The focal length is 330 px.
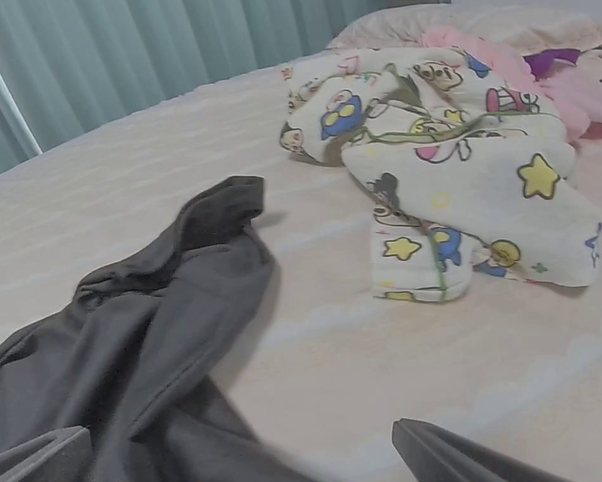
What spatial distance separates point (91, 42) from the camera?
1.047m

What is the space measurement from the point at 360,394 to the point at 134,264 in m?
0.165

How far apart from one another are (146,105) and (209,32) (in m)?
0.405

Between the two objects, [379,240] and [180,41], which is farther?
[180,41]

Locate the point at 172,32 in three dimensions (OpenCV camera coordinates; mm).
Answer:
(-479, -855, 1141)

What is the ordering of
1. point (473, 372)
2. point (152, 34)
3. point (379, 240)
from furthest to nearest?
1. point (152, 34)
2. point (379, 240)
3. point (473, 372)

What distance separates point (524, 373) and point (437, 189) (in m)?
0.113

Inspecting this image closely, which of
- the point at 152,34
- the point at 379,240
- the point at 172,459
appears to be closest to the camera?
the point at 172,459

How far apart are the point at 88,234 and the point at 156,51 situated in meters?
1.189

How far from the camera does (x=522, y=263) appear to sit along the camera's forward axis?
0.558 feet

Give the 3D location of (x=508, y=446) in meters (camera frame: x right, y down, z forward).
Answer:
(0.090, 0.082, 0.114)

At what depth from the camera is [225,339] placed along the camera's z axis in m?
0.162

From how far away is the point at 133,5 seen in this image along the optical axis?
1030mm

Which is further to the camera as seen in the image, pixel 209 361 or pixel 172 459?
pixel 209 361

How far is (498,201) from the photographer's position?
0.568ft

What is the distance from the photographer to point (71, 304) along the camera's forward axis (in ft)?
0.674

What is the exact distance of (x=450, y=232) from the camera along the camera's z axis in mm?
189

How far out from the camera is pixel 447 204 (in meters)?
0.195

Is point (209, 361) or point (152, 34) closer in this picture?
point (209, 361)

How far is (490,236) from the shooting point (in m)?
0.175

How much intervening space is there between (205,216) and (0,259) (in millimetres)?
350

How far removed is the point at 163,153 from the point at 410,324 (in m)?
0.460

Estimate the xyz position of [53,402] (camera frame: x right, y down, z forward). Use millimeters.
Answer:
(-143, 96, 145)
